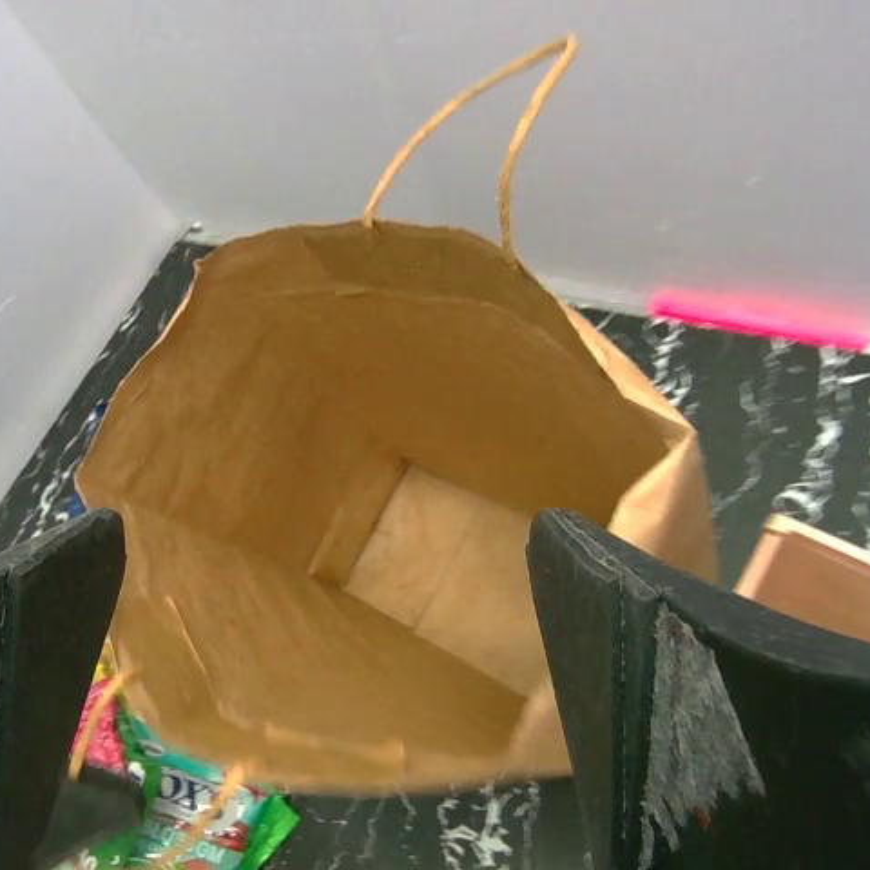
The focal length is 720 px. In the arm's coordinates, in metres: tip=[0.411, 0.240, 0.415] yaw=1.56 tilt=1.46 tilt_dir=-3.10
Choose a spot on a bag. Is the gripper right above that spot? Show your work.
Bag: pixel (383, 526)
Where the gripper would land: (569, 768)
Error right in the image: about -0.114 m
Error up in the image: about 0.184 m
Image right, in the arm's axes = (cos(yaw), sin(yaw)) = (cos(1.56), sin(1.56)) = (0.011, 1.000)
Image up, in the arm's axes = (-sin(yaw), cos(yaw)) = (-1.000, 0.011)
Move = error right * image right + error up * image up = -0.114 * (0.011, 1.000) + 0.184 * (-1.000, 0.011) = (-0.185, -0.112) m
Target = tip + move = (0.411, 0.240) + (-0.185, -0.112) = (0.226, 0.128) m
Distance to move = sqrt((-0.185)^2 + (-0.112)^2) = 0.216 m
Lined up (within 0.02 m)? 0.216 >= 0.02, so no
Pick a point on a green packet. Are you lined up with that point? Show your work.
Green packet: pixel (174, 816)
Where the gripper would land: (569, 768)
Error right in the image: about -0.272 m
Error up in the image: about -0.018 m
Image right, in the arm's axes = (cos(yaw), sin(yaw)) = (cos(1.56), sin(1.56)) = (0.011, 1.000)
Image up, in the arm's axes = (-sin(yaw), cos(yaw)) = (-1.000, 0.011)
Move = error right * image right + error up * image up = -0.272 * (0.011, 1.000) + (-0.018) * (-1.000, 0.011) = (0.015, -0.272) m
Target = tip + move = (0.411, 0.240) + (0.015, -0.272) = (0.426, -0.032) m
Distance to move = sqrt(0.015^2 + (-0.272)^2) = 0.272 m
Lined up (within 0.02 m)? 0.272 >= 0.02, so no
